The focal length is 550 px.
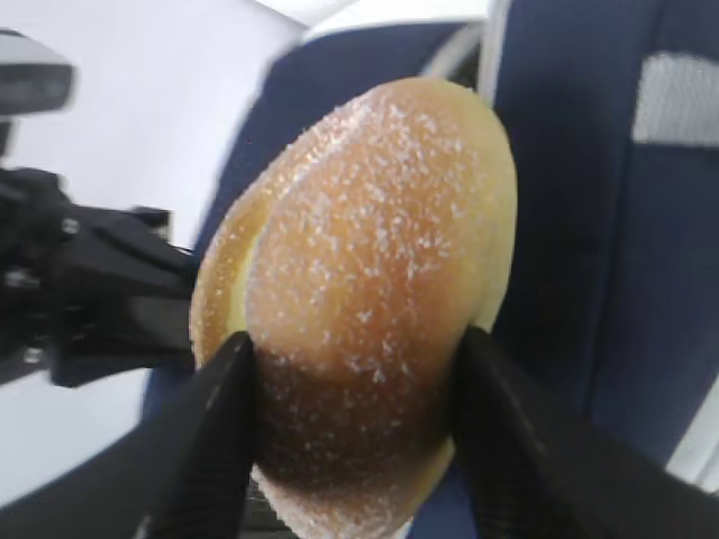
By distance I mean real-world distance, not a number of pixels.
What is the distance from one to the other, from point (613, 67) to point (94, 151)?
71.9 centimetres

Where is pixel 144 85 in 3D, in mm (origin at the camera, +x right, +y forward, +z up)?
(-290, 738, 217)

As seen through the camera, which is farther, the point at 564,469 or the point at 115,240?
the point at 115,240

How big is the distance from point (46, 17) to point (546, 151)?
747 mm

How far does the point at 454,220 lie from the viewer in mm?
104

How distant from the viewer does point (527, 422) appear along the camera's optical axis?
0.080m

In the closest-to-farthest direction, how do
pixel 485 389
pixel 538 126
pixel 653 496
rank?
pixel 653 496
pixel 485 389
pixel 538 126

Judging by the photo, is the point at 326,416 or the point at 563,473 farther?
the point at 326,416

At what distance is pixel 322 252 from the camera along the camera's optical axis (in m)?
0.100

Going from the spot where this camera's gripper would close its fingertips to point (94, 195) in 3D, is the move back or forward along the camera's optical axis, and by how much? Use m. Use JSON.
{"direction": "forward", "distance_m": 0.603}

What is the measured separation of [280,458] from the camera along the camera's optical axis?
10.8 cm

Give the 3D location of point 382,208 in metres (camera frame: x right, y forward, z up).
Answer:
(0.004, 0.100, 0.007)

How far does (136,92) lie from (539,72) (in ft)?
2.313

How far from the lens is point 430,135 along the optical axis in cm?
10.5

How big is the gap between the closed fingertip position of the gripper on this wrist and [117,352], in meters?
0.150

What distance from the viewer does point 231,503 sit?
9.2 cm

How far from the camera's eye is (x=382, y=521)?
112mm

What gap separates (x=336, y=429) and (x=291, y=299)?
0.026 meters

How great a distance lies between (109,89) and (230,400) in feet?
2.425

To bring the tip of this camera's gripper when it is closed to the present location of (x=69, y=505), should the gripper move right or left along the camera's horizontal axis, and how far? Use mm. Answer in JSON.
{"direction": "left", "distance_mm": 31}

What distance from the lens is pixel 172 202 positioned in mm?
760

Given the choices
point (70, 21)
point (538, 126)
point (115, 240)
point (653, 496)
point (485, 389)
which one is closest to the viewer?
point (653, 496)

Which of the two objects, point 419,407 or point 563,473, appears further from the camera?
point 419,407

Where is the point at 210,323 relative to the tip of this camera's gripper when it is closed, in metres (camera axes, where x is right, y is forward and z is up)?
(-0.035, 0.010, 0.008)

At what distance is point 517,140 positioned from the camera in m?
0.144

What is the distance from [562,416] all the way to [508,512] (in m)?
0.016

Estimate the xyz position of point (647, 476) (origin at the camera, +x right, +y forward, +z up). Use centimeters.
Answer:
(3.5, 6.7, -2.8)
